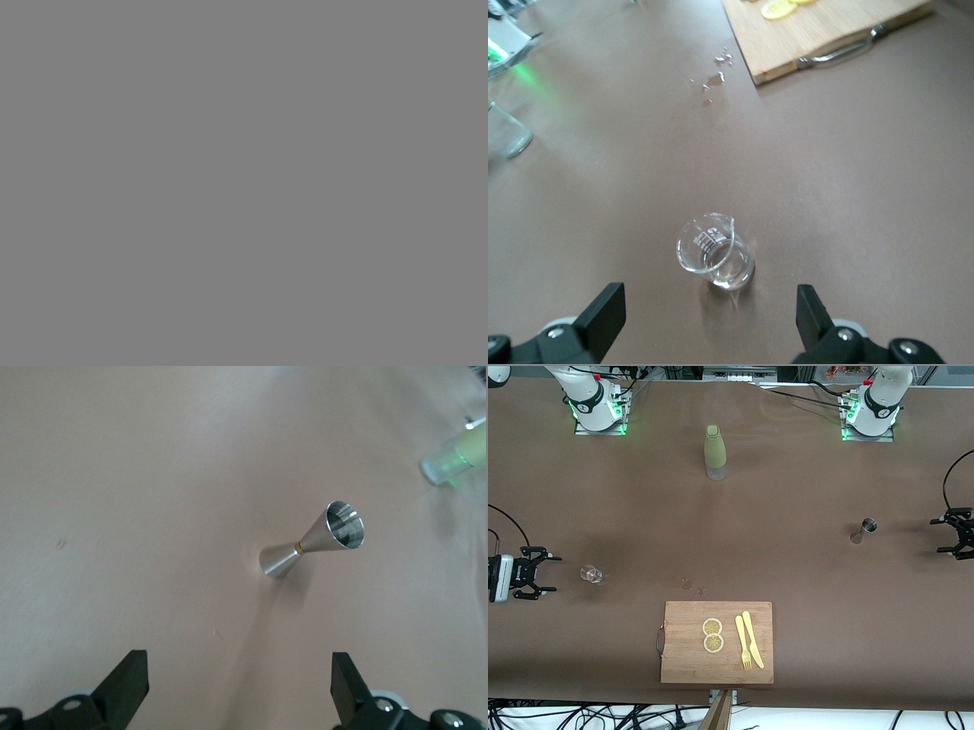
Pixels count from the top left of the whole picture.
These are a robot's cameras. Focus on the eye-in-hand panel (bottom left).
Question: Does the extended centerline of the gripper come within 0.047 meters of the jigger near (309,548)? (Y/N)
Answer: N

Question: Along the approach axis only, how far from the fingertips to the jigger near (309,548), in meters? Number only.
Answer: 0.151

